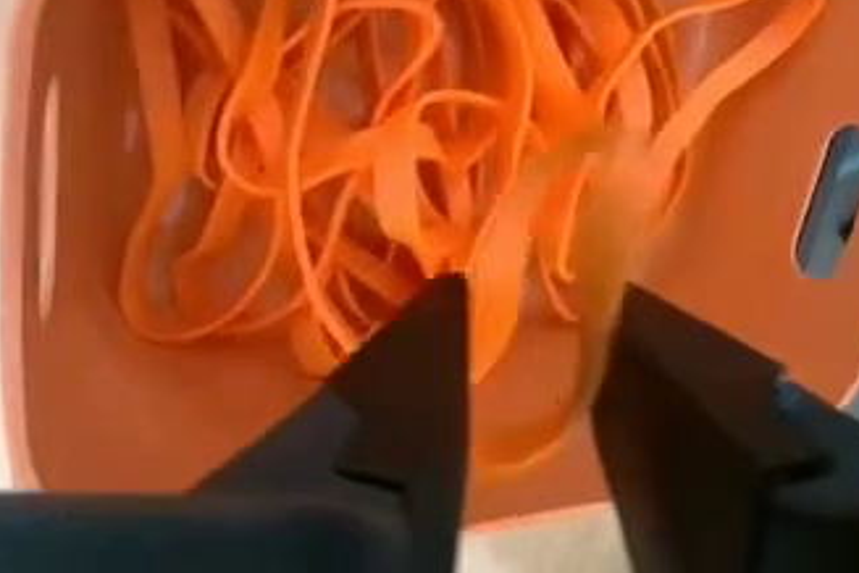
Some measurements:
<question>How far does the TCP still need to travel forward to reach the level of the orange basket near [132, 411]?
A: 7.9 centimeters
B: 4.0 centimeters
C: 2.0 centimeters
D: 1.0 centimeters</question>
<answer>C</answer>
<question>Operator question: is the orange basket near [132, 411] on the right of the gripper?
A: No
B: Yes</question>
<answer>A</answer>
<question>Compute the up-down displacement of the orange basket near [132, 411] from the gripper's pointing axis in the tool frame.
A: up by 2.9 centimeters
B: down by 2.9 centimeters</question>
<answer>B</answer>
